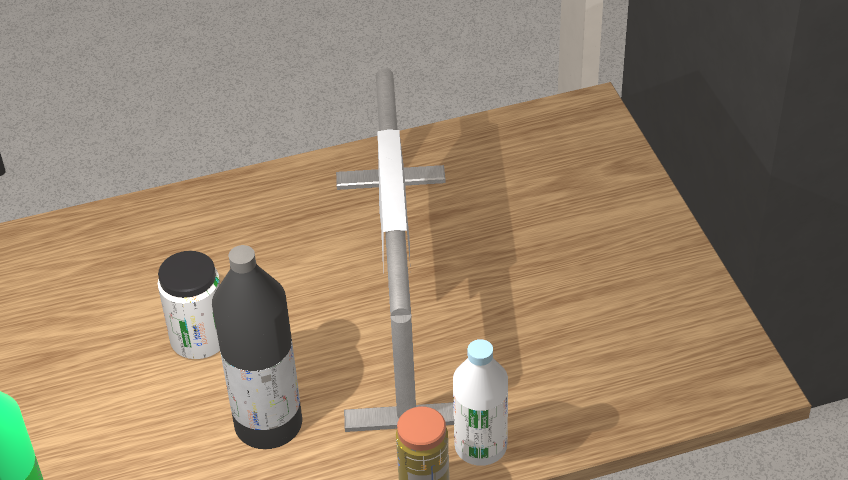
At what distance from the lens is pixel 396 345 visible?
1.945 metres

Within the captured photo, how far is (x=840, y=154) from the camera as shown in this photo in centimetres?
266.3

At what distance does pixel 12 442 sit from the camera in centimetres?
177.7

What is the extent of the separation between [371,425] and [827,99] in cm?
98.9

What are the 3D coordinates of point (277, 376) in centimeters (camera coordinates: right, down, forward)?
(-17.8, 16.5, 194.9)

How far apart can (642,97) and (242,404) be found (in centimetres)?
142.1

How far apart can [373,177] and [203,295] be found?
40.1cm

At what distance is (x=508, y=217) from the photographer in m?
2.316

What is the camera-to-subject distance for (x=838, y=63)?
250.9 cm

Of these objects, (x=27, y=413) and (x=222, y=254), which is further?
(x=222, y=254)

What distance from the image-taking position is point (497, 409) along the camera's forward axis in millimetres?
1941

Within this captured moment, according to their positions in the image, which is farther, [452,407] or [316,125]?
[316,125]

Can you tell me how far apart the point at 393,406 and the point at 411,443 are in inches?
7.33

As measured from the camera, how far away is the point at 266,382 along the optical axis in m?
1.946

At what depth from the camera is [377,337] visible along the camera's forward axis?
2.164m

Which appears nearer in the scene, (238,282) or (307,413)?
(238,282)

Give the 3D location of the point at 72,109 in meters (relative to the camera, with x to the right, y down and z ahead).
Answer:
(-0.847, -0.314, 3.875)
